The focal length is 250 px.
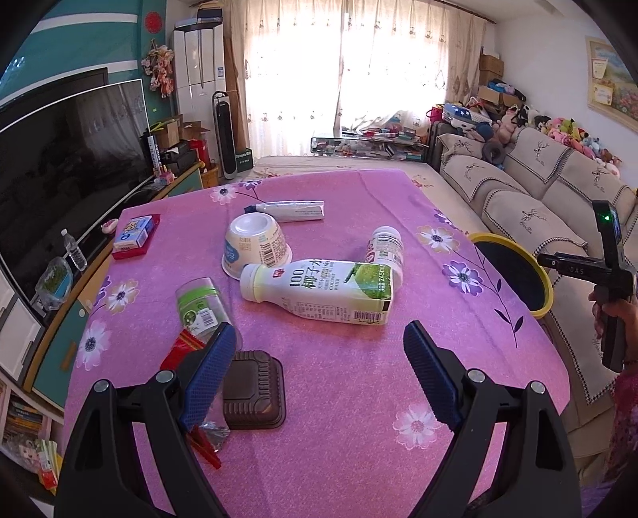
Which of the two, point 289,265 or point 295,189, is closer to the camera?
point 289,265

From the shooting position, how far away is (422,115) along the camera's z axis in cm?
228.3

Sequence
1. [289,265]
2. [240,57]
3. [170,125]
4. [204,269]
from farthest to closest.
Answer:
[240,57]
[170,125]
[204,269]
[289,265]

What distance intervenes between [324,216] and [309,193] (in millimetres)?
75

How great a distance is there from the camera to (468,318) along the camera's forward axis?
23.9 centimetres

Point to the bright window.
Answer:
[339,80]

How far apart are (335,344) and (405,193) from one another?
35.3cm

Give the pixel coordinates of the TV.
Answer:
[67, 159]

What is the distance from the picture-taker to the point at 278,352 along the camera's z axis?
217 millimetres

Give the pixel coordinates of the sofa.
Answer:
(538, 179)

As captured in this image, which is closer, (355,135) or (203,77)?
(203,77)

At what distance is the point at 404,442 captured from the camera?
149 mm

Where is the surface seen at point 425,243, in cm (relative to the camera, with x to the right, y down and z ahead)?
(16.3, -2.9, 34.3)

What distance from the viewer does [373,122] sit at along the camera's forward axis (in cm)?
243.4

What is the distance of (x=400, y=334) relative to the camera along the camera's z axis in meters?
0.23

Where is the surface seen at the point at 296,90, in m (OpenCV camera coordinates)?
(-0.220, -1.894, 2.210)

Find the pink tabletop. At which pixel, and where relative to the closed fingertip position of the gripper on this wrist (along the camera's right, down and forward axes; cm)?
(339,378), offset (2.0, 6.6, 6.7)

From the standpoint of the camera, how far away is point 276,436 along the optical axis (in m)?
0.16

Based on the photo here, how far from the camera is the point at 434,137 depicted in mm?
2105

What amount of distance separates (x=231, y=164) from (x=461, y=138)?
2235mm

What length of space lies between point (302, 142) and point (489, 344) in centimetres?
282.6

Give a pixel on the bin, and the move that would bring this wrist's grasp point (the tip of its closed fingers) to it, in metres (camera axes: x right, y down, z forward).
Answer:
(512, 246), offset (0.443, -0.072, 0.295)
